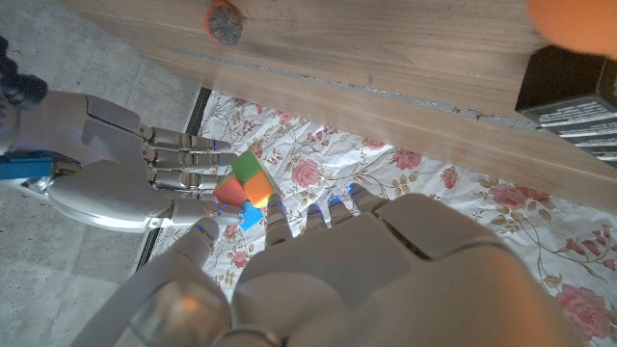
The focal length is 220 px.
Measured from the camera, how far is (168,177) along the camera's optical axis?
218mm

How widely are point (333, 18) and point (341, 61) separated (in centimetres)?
6.6

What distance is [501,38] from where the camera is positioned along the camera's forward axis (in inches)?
6.25

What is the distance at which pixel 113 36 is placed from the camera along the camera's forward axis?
2.037ft

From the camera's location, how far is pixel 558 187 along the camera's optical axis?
1.221 ft

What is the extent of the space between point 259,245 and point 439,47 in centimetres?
60.2

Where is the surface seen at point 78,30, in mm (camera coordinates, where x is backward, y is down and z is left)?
(-564, -355, 587)

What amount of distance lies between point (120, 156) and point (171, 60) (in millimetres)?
564

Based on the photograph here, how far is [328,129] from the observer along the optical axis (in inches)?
24.23

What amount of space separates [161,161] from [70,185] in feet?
0.27

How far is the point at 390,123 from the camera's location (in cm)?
40.5

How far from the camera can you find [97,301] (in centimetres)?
84.0

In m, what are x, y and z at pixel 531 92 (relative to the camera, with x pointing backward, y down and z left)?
(-0.151, -0.056, -0.160)

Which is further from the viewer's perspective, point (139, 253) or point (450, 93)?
point (139, 253)

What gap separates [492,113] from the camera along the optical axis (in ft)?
0.81

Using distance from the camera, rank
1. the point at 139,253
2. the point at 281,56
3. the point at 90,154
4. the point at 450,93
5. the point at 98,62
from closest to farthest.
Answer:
the point at 90,154 < the point at 450,93 < the point at 281,56 < the point at 98,62 < the point at 139,253

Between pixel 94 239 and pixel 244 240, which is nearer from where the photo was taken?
pixel 244 240

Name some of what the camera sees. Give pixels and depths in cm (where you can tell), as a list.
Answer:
- cube (249, 183): 20.4 cm
- orange (578, 23)
